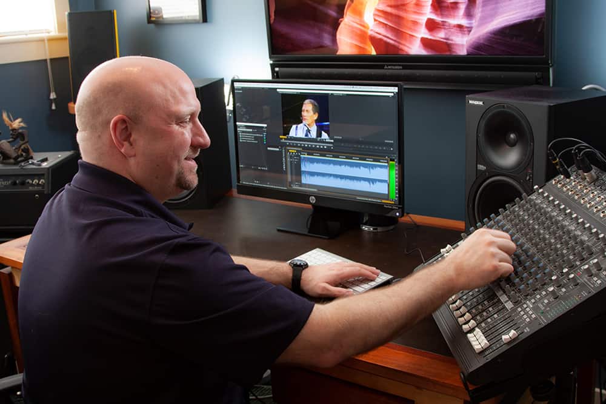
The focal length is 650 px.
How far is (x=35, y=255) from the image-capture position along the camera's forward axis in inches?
46.8

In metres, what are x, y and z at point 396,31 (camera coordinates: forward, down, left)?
(2.21, -0.58, -0.31)

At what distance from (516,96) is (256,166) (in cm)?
84

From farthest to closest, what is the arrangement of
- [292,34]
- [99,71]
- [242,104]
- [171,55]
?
[171,55]
[292,34]
[242,104]
[99,71]

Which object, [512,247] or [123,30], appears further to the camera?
[123,30]

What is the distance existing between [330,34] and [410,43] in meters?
0.32

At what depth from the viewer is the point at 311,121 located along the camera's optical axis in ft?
6.25

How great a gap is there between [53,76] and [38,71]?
0.08 metres

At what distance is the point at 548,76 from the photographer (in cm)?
192

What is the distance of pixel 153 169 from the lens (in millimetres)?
1232

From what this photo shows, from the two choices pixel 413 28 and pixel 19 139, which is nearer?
pixel 413 28

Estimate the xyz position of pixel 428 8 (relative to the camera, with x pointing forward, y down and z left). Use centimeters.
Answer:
(211, -62, -40)

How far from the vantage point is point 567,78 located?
1981 mm

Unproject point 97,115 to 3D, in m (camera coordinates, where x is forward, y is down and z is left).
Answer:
(1.19, -0.16, 0.37)

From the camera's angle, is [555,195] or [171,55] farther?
[171,55]

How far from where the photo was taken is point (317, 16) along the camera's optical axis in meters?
2.36

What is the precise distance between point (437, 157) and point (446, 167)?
5cm

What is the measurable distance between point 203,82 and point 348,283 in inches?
43.3

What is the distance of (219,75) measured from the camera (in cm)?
280

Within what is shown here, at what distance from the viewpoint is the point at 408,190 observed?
243 cm

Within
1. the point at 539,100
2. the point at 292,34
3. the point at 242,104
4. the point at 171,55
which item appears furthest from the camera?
the point at 171,55

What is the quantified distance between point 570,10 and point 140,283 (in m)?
1.53

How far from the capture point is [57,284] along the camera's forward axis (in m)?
1.09
